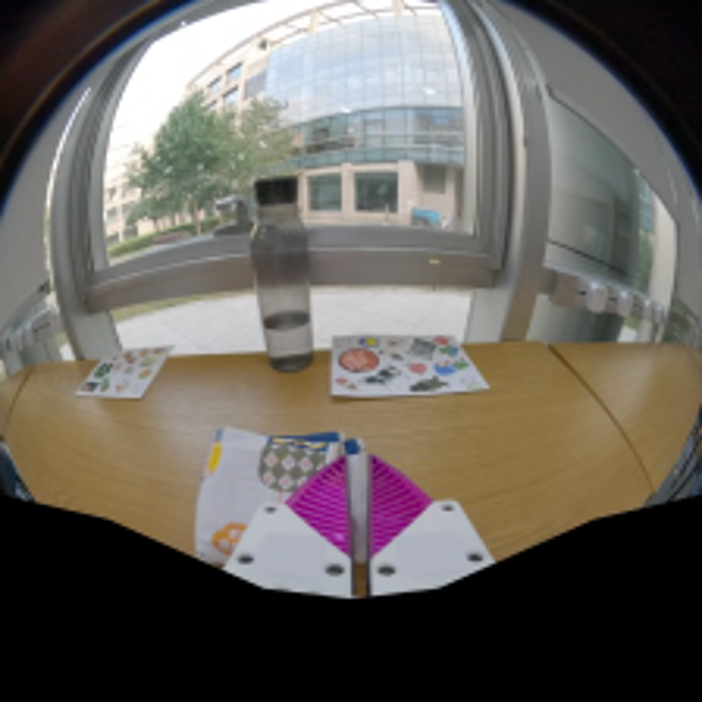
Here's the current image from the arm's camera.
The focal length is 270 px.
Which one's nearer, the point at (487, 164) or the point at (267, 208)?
The point at (267, 208)
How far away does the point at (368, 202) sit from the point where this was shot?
469 mm
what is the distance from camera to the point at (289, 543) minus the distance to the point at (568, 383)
-304 mm
